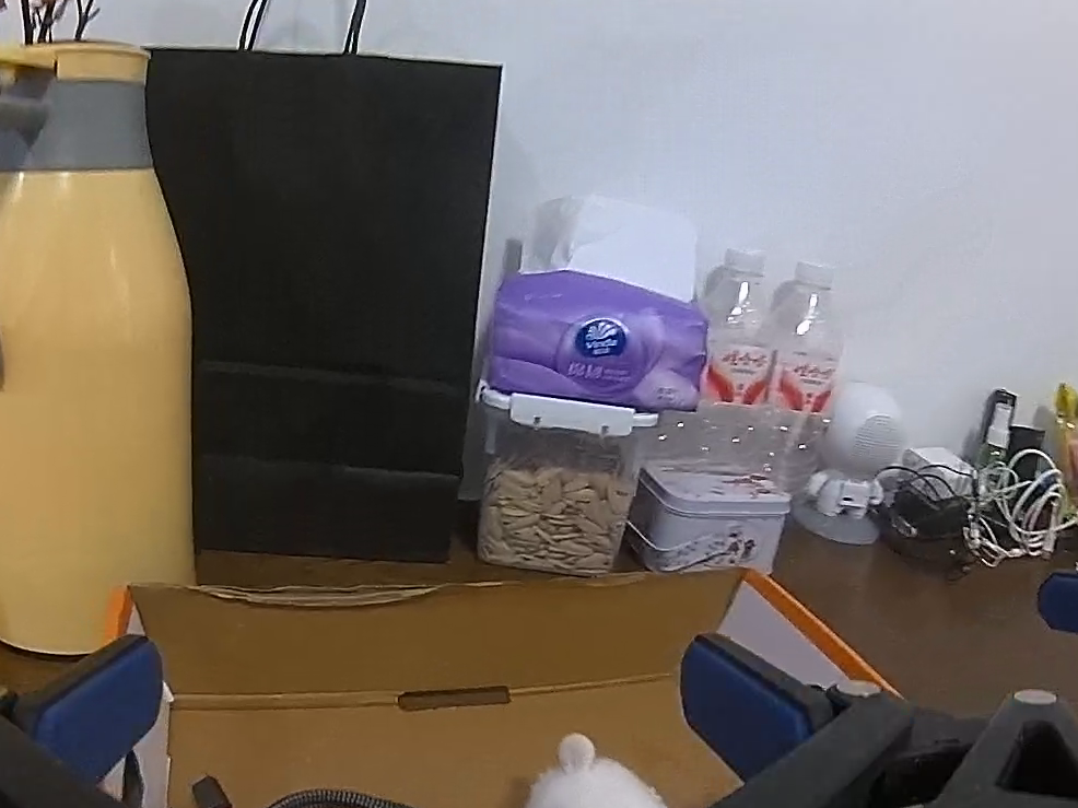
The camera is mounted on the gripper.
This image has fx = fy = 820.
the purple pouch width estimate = 0.079 m
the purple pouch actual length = 0.133 m
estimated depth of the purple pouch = 0.491 m
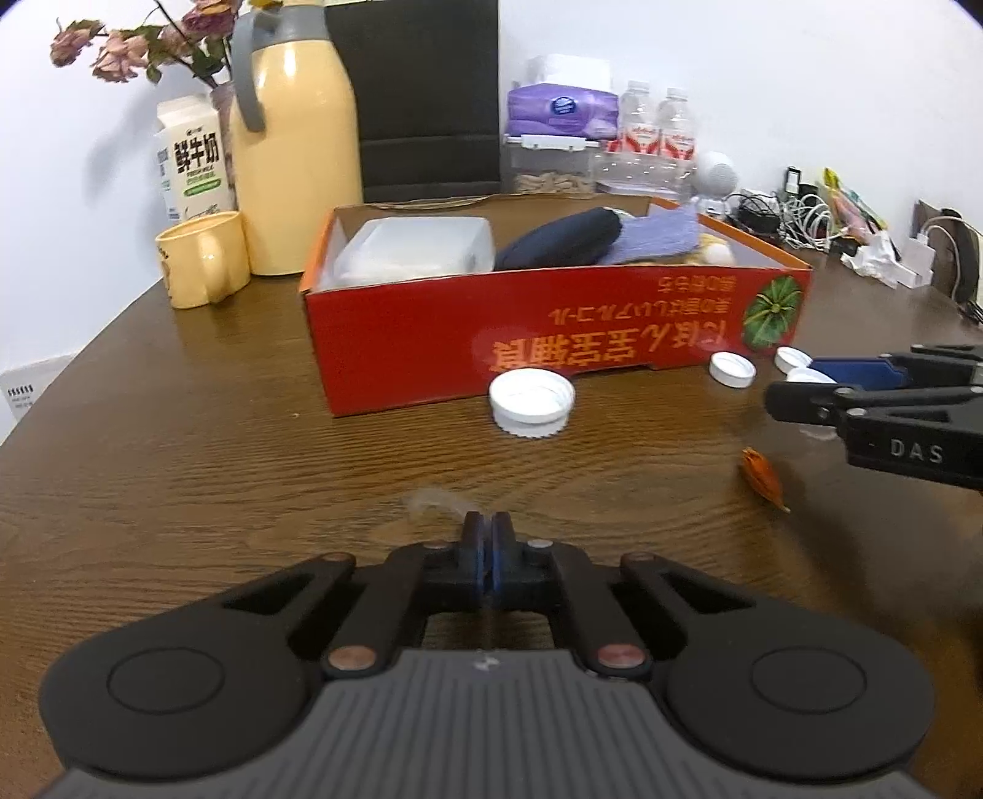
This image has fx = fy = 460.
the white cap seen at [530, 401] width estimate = 0.040 m
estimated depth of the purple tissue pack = 0.465 m
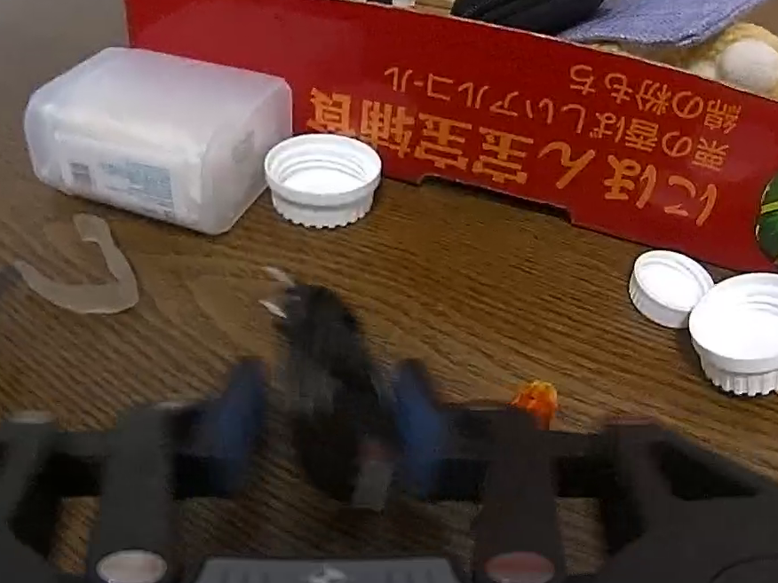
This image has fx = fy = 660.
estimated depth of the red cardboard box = 0.202 m
